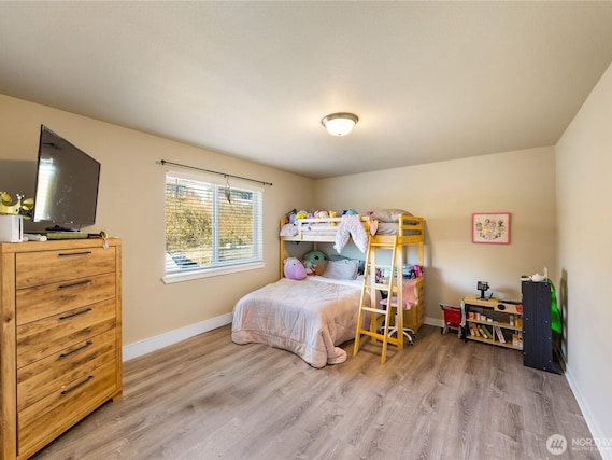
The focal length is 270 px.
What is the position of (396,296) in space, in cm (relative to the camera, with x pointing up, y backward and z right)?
(-84, -337, 112)

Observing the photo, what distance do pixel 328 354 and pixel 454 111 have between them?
248 centimetres

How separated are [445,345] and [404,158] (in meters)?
2.38

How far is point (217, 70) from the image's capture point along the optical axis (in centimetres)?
165

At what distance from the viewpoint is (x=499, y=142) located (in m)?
3.04

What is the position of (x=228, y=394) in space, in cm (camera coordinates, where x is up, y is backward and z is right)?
(-133, -215, -63)

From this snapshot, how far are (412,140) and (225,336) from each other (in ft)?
10.3

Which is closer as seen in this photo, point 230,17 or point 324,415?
point 230,17

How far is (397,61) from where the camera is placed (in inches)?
61.8

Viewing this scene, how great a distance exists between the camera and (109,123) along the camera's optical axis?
8.21ft

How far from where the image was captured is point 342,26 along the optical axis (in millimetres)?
1297

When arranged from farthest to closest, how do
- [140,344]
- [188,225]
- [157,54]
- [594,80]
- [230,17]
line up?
[188,225], [140,344], [594,80], [157,54], [230,17]

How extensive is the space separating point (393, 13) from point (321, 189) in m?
3.86

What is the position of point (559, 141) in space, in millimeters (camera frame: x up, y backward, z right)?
(939, -2902, 2700)

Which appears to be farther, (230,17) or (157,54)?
(157,54)

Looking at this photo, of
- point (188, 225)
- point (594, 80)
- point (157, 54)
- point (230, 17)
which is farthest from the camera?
point (188, 225)

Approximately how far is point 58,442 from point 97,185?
1811 millimetres

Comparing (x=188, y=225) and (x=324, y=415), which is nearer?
(x=324, y=415)

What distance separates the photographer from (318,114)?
7.44 feet

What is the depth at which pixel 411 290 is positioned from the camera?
3309 mm

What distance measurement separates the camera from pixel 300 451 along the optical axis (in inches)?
63.4

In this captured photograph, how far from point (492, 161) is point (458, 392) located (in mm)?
2783

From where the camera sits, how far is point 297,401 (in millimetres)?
2077
